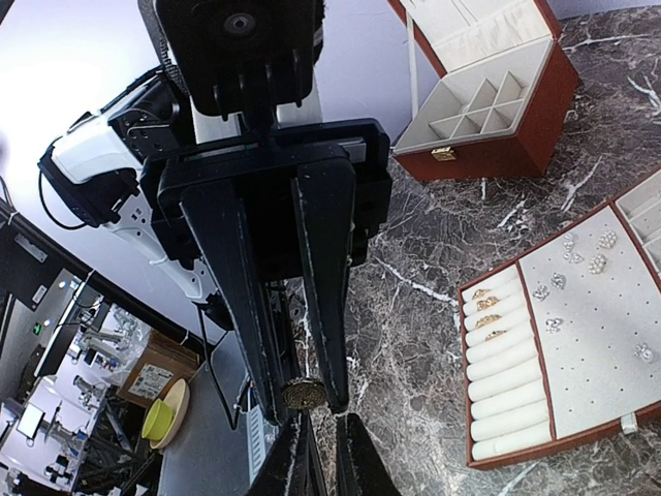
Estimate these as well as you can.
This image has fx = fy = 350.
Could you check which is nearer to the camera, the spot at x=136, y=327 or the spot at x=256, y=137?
the spot at x=256, y=137
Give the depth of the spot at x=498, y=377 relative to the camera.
8.3 inches
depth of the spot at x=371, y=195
5.8 inches
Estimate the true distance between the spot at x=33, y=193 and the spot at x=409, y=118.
35.0 inches
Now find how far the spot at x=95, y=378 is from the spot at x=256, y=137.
169.8 inches
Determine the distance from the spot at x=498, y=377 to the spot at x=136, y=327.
36.5 inches
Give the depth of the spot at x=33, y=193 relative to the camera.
24.8 inches
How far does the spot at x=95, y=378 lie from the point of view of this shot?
129.0 inches
